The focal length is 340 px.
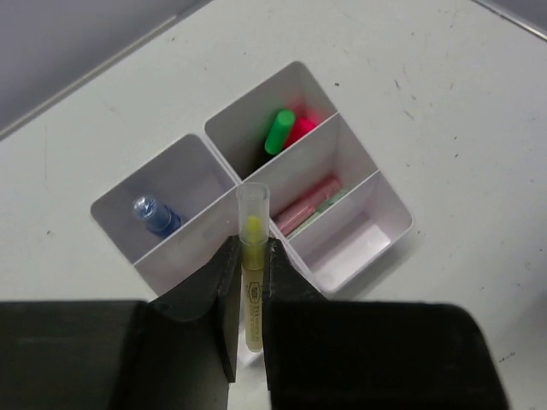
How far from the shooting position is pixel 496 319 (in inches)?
11.54

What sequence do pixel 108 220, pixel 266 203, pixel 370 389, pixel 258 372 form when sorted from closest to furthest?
pixel 370 389
pixel 266 203
pixel 108 220
pixel 258 372

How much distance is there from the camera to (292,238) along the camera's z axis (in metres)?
0.250

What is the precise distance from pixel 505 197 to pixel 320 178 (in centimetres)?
18.5

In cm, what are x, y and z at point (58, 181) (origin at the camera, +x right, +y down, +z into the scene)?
(-25.5, -3.3, 40.7)

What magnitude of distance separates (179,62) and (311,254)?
317mm

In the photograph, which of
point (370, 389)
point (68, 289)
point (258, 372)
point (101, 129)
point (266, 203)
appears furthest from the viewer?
point (101, 129)

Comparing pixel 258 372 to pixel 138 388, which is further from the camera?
pixel 258 372

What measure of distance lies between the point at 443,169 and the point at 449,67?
0.140m

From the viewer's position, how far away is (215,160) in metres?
0.246

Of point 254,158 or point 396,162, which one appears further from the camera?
point 396,162

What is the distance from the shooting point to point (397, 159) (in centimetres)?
36.1

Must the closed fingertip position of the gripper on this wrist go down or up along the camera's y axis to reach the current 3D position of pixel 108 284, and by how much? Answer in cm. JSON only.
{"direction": "down", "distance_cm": 6.4}

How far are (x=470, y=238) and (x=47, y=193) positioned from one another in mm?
472

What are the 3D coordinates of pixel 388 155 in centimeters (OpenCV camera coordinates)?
(13.2, -5.8, 36.4)

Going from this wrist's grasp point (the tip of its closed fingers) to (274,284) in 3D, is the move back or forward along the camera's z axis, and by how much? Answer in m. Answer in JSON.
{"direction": "back", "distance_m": 0.058}

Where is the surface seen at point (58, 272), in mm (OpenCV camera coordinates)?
(-228, 70, 364)

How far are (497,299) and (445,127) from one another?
0.606 feet

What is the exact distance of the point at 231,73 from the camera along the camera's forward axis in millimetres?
435

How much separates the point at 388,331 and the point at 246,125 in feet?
0.841

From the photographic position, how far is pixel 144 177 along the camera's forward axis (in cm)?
24.4

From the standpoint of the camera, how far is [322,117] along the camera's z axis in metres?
0.284

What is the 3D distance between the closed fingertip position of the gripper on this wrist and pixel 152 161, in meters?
0.128

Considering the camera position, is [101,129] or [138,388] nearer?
[138,388]

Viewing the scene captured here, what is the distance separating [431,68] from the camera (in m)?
0.398

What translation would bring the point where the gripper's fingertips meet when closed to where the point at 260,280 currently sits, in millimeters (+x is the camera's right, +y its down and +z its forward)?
(2, 16, 1)

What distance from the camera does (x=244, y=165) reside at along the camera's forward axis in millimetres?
312
